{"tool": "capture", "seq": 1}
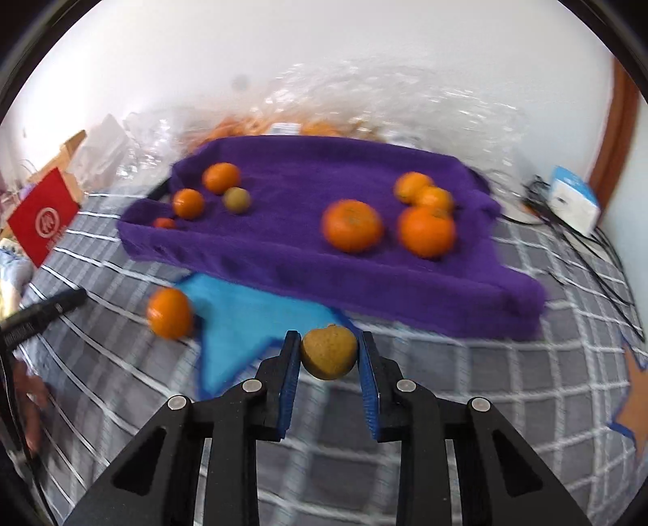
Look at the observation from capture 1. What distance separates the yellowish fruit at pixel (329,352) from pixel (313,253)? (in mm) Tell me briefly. Looks like 60 millimetres.
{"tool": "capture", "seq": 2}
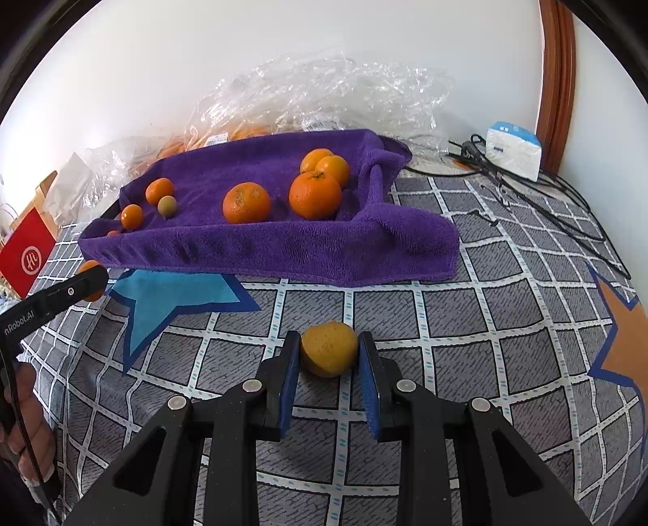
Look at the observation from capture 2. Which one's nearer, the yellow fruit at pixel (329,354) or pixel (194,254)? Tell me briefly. The yellow fruit at pixel (329,354) is nearer the lens.
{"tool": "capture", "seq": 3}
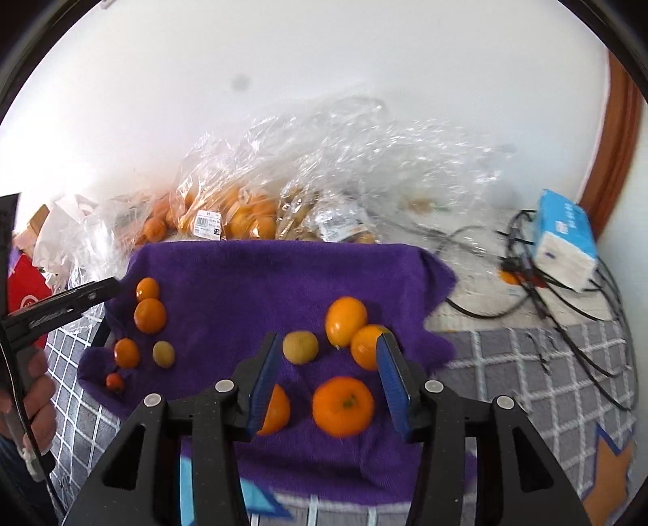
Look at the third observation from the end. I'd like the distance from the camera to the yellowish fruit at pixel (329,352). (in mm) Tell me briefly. I'd estimate 103 millimetres.
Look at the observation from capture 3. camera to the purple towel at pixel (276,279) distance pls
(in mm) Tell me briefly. Approximately 249 millimetres.
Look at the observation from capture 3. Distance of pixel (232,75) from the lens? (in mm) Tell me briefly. The camera is 239 millimetres from pixel (232,75).
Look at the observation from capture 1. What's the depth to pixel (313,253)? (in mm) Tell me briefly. Approximately 142 millimetres.
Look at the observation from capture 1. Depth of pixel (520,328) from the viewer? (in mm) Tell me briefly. The depth is 136 millimetres.
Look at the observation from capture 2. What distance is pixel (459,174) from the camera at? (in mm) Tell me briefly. Depth: 254 millimetres.
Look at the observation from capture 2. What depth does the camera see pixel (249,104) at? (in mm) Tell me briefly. That's 341 millimetres.
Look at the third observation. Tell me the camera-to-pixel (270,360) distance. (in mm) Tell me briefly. The depth is 91 millimetres.
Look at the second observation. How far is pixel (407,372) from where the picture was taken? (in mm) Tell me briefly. 114 millimetres or so.
